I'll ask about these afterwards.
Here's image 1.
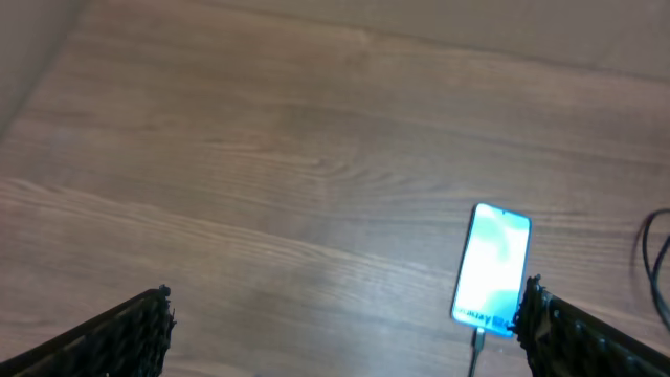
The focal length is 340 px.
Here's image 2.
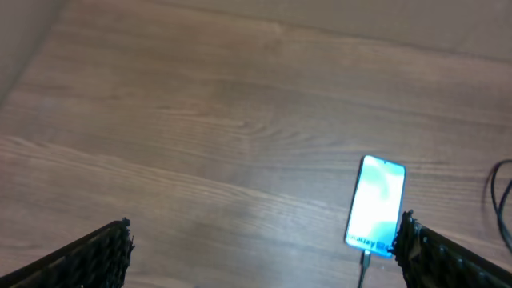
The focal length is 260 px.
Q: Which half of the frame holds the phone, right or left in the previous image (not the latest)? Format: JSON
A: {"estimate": "right"}
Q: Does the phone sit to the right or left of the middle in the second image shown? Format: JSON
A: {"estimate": "right"}
